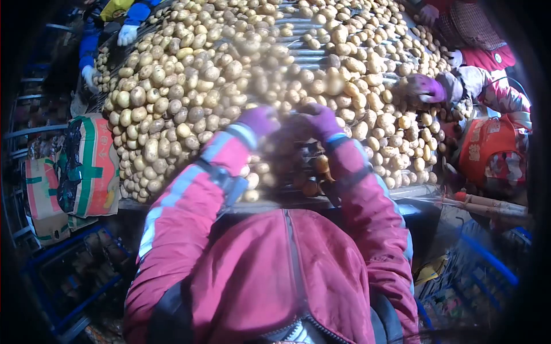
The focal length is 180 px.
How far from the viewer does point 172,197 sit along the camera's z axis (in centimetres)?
27.3

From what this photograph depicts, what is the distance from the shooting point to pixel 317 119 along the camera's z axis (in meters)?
0.39

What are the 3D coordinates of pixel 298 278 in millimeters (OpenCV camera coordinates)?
(29, 108, 160)

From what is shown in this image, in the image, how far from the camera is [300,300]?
133 mm

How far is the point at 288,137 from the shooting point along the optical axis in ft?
1.61

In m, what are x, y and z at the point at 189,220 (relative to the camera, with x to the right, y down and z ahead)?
(-0.141, 0.081, 0.277)

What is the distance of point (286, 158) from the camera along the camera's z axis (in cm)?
50.5

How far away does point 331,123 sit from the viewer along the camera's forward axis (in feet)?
1.29

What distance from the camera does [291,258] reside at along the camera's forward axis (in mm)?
192

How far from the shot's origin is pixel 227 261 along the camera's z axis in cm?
19.9

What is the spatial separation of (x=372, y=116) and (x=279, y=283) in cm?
51.4

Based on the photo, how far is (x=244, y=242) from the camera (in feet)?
0.77

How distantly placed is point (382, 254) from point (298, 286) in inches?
6.49

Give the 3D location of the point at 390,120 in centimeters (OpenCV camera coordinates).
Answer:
(38.1, -17.2, 45.1)
